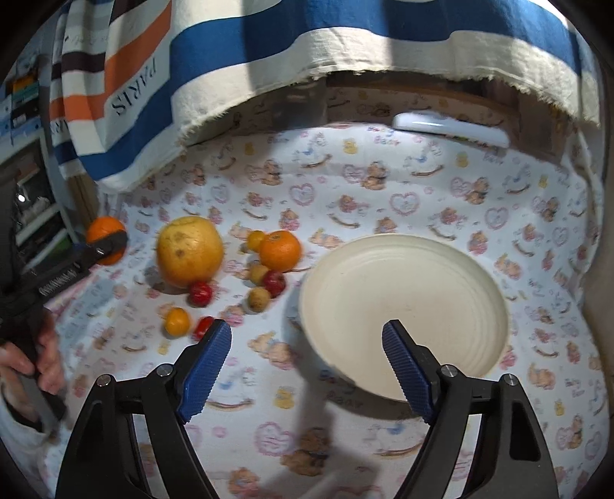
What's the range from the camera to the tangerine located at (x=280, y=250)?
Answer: 9.9in
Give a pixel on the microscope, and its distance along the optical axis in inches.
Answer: Can't see any microscope
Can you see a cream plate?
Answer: Yes
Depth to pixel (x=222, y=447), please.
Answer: 4.7in
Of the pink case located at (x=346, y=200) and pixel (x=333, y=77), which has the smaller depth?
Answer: Can't see any pink case
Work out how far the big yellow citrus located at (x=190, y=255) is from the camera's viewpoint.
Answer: 8.9in
